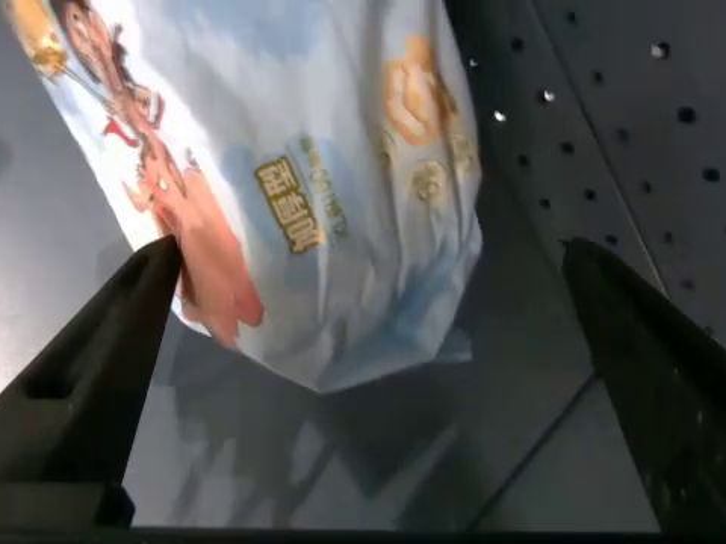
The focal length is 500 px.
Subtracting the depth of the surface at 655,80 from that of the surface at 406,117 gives -72 millimeters.
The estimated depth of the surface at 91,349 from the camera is 87 millimeters.
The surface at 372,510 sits 219 millimeters from the camera.
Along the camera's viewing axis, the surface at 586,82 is 205 millimeters out.
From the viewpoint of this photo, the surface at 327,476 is 208 millimeters away.
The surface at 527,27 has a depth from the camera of 207 millimeters.
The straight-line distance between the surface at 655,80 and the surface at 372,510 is 204 millimeters.
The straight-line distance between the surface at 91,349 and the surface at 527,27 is 202 millimeters.
